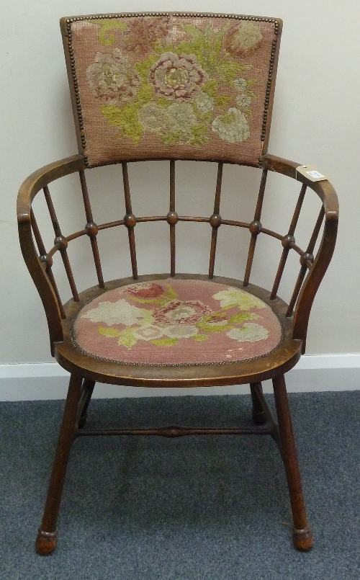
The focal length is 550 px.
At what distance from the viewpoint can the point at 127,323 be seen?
3.33 feet

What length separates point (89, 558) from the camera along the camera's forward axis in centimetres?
106

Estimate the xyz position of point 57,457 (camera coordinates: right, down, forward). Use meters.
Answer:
(-0.23, 0.31, 1.03)

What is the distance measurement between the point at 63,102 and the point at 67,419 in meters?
0.68

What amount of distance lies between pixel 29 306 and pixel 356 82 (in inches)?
37.4

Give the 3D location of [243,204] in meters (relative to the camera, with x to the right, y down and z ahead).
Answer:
(0.15, -0.21, 1.32)

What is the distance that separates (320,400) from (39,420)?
2.46ft

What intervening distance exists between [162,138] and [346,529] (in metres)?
0.89

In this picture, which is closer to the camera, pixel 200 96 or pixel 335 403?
pixel 200 96

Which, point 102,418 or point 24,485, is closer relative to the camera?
point 24,485

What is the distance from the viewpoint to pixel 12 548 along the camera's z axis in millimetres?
1073

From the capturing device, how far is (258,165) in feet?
3.72

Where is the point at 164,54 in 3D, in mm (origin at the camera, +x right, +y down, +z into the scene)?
(-31, -465, 1082)

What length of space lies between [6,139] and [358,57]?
803mm

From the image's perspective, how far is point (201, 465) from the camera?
1277mm

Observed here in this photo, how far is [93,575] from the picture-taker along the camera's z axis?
1024mm

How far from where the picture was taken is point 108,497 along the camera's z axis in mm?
1192

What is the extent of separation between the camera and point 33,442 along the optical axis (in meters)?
1.34

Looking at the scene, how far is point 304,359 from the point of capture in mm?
1508

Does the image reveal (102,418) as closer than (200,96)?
No

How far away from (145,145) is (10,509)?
2.68 feet
